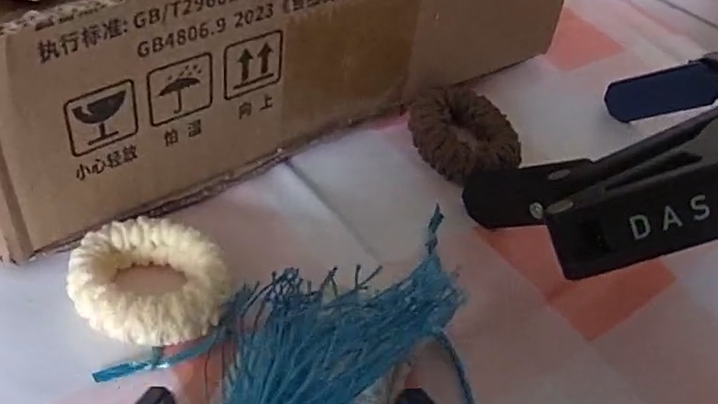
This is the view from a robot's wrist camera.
If a tool sweeps the cream scrunchie near (147, 293) rightward in the camera image, does the cream scrunchie near (147, 293) get closer to the blue tassel near (324, 351)?

yes

Of the two ends of the x-interval covering the cream scrunchie near (147, 293) and the brown scrunchie near (466, 133), which, right or left, is set by the cream scrunchie near (147, 293)?

left

When shrinking the frame from the right edge only, which survives the crop longest, the blue tassel near (324, 351) or the brown scrunchie near (466, 133)?

the blue tassel

